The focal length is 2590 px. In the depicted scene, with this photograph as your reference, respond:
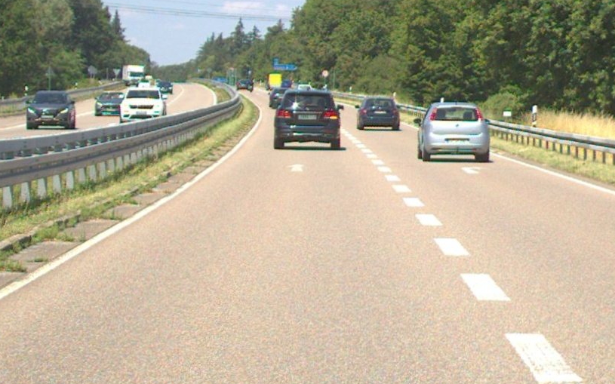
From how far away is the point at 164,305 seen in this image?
19.0 metres

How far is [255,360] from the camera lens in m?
15.1

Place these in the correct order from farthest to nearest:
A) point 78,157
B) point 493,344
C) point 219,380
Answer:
point 78,157
point 493,344
point 219,380

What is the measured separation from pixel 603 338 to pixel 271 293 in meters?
4.24

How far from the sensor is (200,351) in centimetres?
1558

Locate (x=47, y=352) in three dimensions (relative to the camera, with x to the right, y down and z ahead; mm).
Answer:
(-1544, 951, 15547)

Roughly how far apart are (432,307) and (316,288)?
78.4 inches

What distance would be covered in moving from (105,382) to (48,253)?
11898 millimetres

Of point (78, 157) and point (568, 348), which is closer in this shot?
point (568, 348)

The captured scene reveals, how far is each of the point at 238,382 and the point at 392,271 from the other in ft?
29.9

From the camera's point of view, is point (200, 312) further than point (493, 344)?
Yes

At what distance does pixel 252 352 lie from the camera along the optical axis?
1558cm

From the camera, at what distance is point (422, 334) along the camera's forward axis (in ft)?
55.0

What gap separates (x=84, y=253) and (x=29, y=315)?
7.47 m

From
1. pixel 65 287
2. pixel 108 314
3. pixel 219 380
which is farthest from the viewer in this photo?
pixel 65 287

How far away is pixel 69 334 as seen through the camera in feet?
54.7

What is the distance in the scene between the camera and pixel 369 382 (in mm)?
13986

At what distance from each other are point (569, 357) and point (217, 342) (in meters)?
2.27

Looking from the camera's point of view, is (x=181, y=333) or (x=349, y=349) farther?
(x=181, y=333)

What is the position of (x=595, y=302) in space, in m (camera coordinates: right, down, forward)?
(2.18, 0.84, 19.52)

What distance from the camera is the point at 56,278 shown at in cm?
2165

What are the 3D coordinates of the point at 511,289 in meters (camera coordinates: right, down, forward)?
(1.65, 0.78, 20.86)

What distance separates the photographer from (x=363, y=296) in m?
20.0
